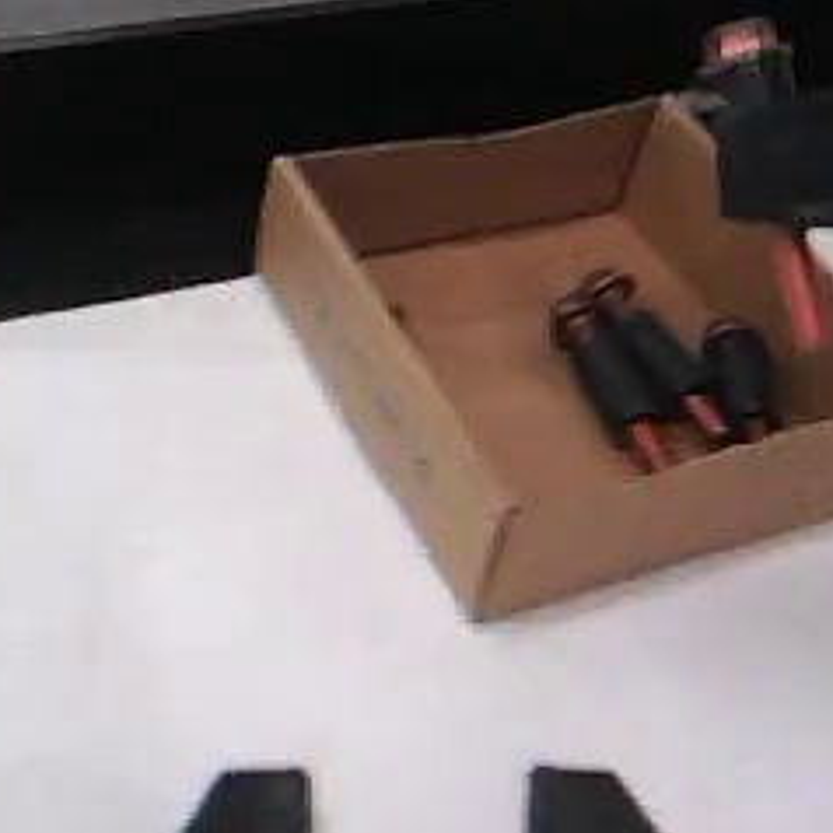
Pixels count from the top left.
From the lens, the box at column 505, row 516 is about 44.2 centimetres away.
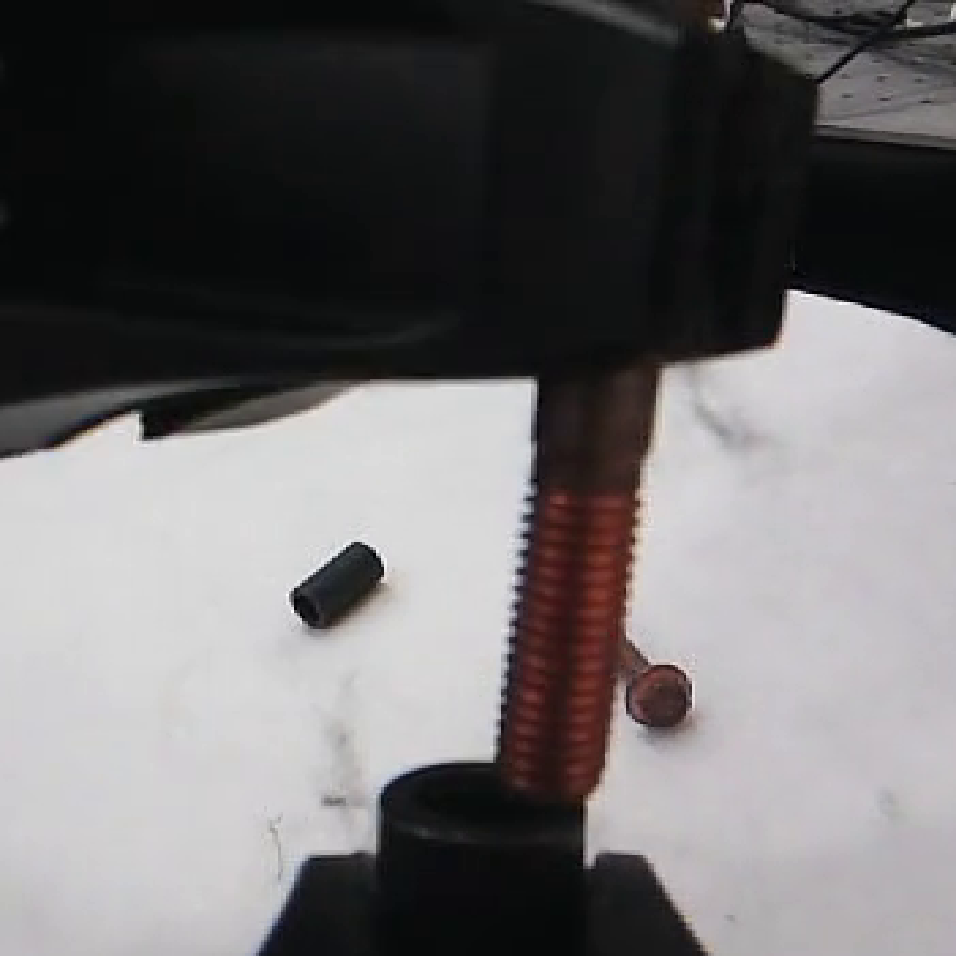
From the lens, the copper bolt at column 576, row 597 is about 10.6 centimetres away.
